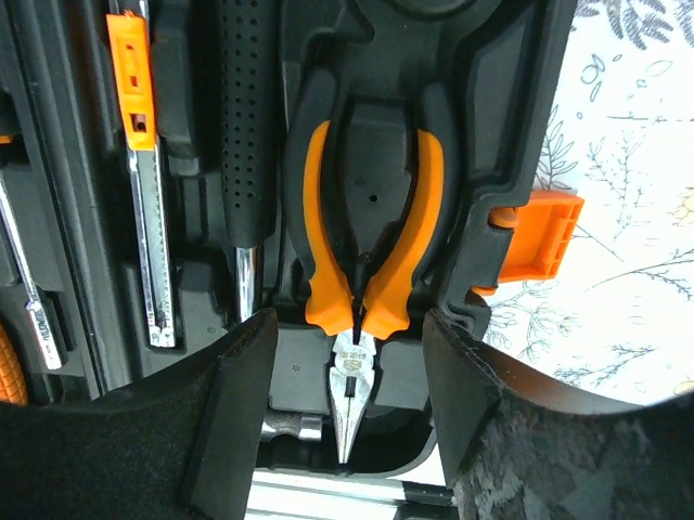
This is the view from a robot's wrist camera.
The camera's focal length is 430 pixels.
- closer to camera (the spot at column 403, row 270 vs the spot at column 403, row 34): The spot at column 403, row 34
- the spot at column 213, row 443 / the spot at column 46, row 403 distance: 0.18 m
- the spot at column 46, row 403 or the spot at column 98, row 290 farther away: The spot at column 46, row 403
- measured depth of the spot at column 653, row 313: 0.20 m
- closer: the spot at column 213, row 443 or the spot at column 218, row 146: The spot at column 213, row 443
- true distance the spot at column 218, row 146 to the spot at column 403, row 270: 0.08 m
